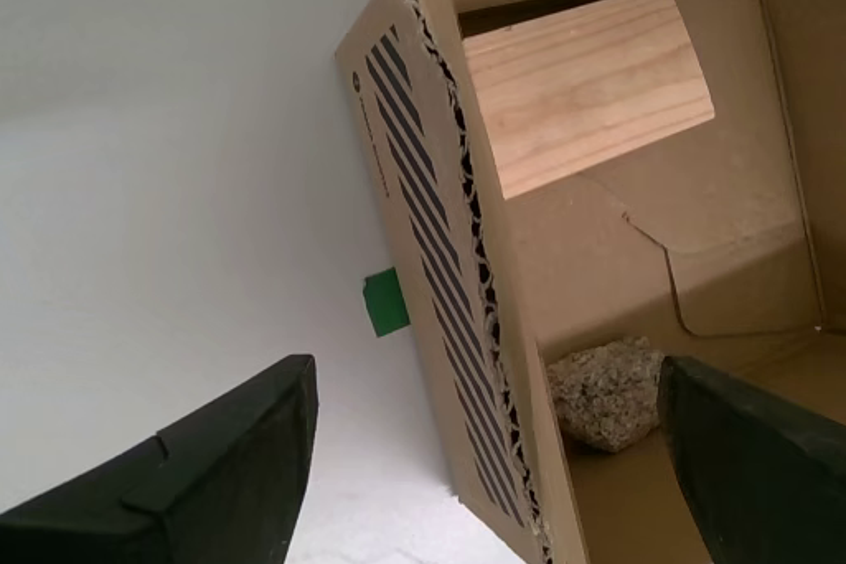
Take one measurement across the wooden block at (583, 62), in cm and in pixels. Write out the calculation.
Actual size ≈ 6.0 cm
Opposite edges: (568, 10), (610, 157)
Size in pixels = √((610 − 568)² + (157 − 10)²) = 153 px
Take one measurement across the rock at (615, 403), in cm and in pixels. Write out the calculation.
Actual size ≈ 4.4 cm
Opposite edges: (600, 347), (627, 446)
Size in pixels = √((627 − 600)² + (446 − 347)²) = 103 px
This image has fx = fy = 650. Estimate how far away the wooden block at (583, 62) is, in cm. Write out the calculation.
Depth = focal length × actual size ÷ size in pixels = 650 × 6.0 ÷ 153 = 25.5 cm
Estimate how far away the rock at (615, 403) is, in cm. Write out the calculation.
Depth = focal length × actual size ÷ size in pixels = 650 × 4.4 ÷ 103 = 27.8 cm
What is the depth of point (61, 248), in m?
0.230
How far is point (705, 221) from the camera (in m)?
0.322
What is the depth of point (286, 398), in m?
0.085
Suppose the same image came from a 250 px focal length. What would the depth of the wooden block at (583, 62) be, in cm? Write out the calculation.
Depth = focal length × actual size ÷ size in pixels = 250 × 6.0 ÷ 153 = 9.8 cm
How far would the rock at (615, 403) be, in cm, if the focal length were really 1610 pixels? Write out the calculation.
Depth = focal length × actual size ÷ size in pixels = 1610 × 4.4 ÷ 103 = 68.8 cm
